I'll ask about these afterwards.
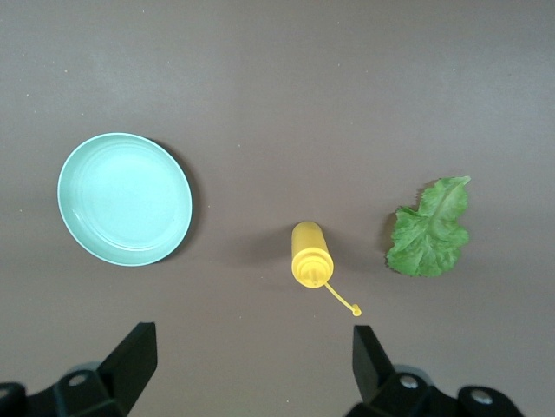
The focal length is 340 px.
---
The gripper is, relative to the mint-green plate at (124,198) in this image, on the right.
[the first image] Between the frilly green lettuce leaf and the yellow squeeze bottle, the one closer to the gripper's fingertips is the yellow squeeze bottle.
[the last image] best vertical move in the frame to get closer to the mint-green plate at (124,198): up
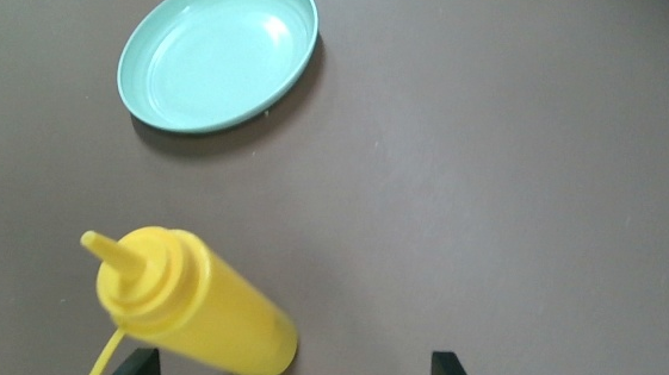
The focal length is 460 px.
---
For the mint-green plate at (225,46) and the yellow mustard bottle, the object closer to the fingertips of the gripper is the yellow mustard bottle.
